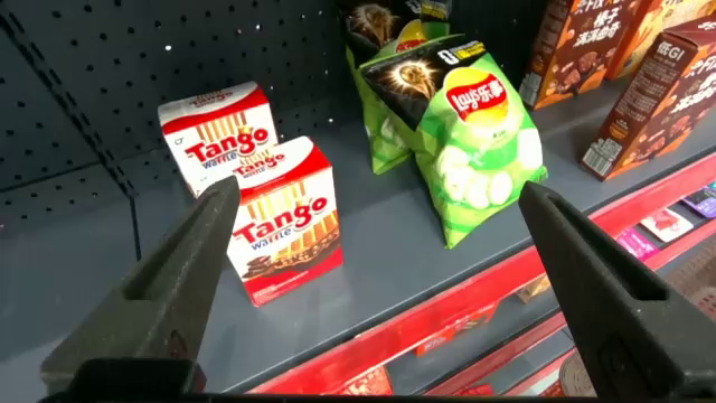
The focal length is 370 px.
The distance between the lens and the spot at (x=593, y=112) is 528 millimetres.
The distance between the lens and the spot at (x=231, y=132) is 351 millimetres.
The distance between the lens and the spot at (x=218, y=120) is 337 millimetres.
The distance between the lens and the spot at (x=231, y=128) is 348 millimetres.
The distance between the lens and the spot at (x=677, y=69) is 329 millimetres.
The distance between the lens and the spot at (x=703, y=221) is 883 millimetres.
